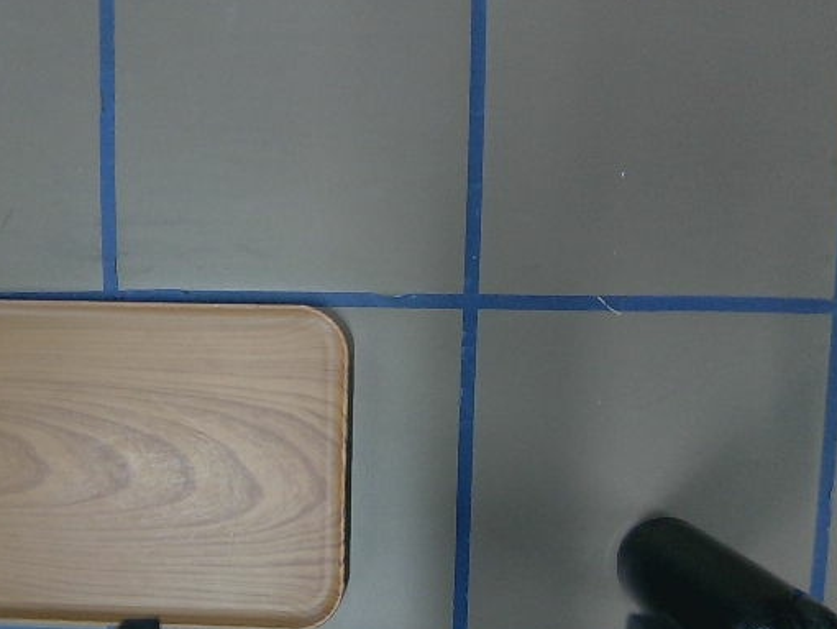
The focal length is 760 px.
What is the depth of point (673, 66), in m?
0.492
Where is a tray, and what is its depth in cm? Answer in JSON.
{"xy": [112, 459], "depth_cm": 52.9}
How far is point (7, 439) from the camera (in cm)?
53.0
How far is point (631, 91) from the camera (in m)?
0.494
